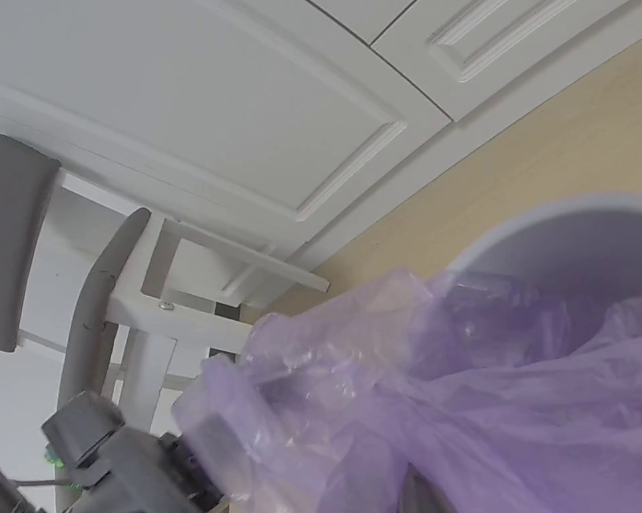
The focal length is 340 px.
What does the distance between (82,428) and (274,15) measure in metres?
0.45

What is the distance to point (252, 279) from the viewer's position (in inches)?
35.74

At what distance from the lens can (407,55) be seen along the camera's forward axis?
42.0 centimetres

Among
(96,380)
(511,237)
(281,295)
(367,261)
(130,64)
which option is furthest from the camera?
(281,295)

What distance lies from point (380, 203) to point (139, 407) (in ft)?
1.75

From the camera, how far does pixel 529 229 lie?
17.0 cm

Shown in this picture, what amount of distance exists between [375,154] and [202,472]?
52.1 centimetres

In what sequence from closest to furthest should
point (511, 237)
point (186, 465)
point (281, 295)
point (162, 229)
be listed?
point (186, 465)
point (511, 237)
point (162, 229)
point (281, 295)

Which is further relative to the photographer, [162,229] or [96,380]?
[162,229]

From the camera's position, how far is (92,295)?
0.900 ft

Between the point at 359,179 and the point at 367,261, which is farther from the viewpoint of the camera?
the point at 367,261

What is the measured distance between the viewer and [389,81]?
45.6cm

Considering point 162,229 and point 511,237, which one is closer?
point 511,237

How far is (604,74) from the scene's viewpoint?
0.37 m

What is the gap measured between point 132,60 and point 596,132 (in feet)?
2.10

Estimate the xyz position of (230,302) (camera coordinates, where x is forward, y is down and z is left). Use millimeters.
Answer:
(1013, 131, 266)

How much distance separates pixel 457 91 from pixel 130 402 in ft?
1.84

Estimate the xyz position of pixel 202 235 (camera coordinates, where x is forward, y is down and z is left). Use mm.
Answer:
(657, -41, 225)

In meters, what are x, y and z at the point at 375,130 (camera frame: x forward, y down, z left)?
(0.527, -0.200, -0.081)

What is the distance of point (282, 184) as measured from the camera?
2.072 ft

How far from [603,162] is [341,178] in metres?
0.42

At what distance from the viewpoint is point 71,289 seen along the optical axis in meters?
0.81

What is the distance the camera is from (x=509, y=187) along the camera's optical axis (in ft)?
1.54
